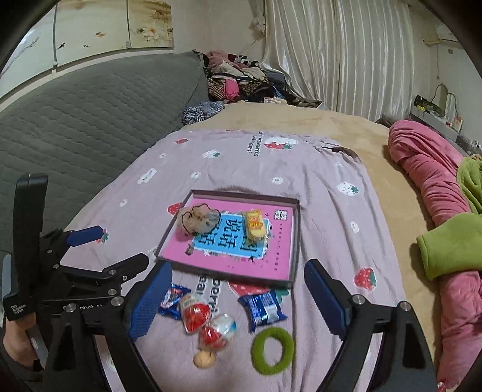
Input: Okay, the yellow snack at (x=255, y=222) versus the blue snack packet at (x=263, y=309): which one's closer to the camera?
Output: the blue snack packet
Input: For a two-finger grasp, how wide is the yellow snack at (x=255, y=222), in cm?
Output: 4 cm
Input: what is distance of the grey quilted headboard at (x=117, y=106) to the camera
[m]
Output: 0.67 m
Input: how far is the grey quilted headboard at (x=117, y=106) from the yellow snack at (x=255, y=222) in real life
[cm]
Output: 88 cm
